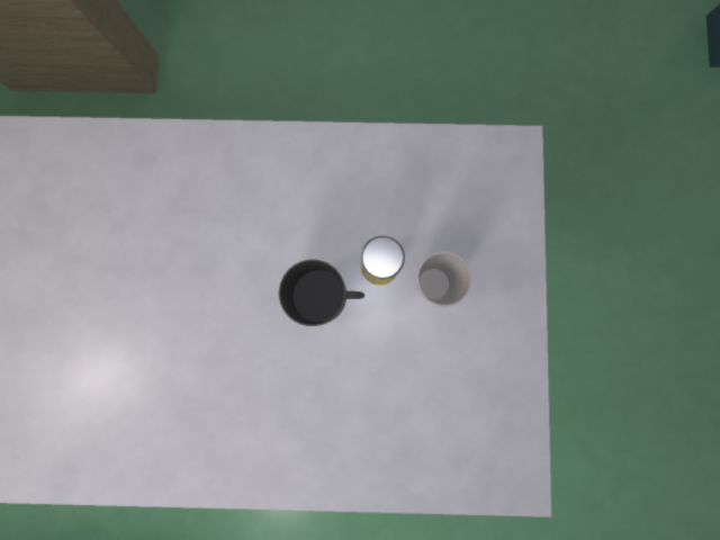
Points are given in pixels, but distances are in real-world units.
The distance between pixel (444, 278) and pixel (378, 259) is 16.9cm.
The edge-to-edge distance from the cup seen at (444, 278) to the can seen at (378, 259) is 2.3cm.
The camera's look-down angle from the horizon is 84°.
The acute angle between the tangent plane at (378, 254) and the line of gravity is 90°.
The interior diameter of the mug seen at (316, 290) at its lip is 9.5cm.
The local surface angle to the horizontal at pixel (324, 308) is 0°.
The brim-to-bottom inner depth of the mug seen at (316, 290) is 10.8cm.
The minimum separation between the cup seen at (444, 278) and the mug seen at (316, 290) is 8.3cm.
